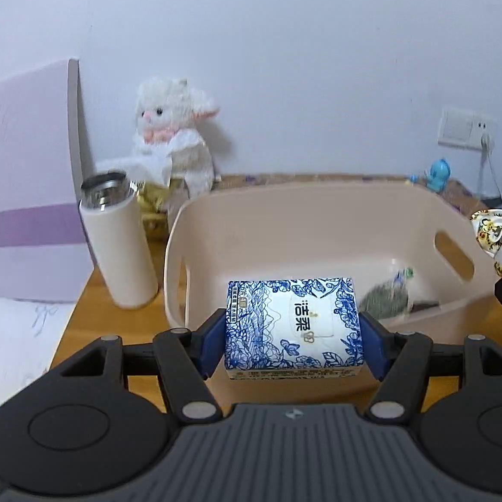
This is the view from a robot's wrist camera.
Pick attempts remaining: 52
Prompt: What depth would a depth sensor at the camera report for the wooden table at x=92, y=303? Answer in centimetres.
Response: 34.6

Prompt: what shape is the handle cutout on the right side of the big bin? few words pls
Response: elongated oval slot

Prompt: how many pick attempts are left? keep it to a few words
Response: 52 pick attempts

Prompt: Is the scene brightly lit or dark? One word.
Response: Bright

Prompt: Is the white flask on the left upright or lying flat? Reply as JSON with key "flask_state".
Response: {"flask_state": "upright"}

